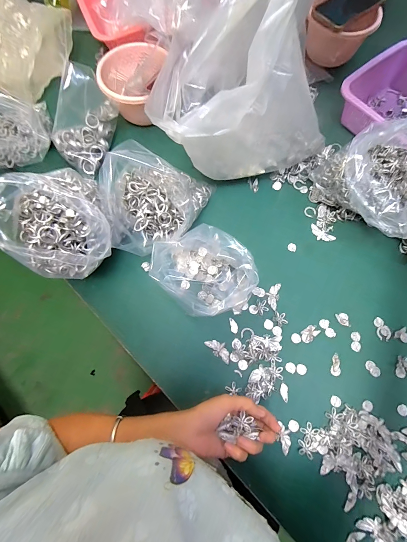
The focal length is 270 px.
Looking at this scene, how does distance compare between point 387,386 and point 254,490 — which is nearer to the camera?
point 254,490

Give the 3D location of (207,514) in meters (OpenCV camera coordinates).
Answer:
(0.003, 0.208, 0.227)

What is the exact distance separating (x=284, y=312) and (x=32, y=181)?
41.1 cm

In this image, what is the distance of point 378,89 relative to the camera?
0.571 metres

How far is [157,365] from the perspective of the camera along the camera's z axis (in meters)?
0.418

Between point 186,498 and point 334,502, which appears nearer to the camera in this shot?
point 186,498

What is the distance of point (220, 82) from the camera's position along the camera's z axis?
37.2cm

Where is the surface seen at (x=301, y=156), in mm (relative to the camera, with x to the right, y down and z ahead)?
(180, -211, 490)

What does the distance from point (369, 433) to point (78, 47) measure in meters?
0.944

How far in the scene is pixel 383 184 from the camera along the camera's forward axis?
0.438 m

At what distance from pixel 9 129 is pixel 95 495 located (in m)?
0.613

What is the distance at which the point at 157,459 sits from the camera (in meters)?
0.247

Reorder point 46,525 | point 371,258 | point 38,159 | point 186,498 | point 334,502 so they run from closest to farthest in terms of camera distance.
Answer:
1. point 46,525
2. point 186,498
3. point 334,502
4. point 371,258
5. point 38,159

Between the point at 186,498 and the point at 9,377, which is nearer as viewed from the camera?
the point at 186,498

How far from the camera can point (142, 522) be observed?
0.198 metres

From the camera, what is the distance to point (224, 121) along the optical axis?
1.023ft

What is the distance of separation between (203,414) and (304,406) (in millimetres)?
171

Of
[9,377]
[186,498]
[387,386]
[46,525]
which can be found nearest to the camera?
[46,525]

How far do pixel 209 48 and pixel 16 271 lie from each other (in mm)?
1197

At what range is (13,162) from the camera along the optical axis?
1.720 ft

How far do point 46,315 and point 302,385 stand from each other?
1104 mm

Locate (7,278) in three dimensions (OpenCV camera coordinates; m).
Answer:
(-0.848, 0.033, 1.152)

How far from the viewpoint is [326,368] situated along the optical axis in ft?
1.377
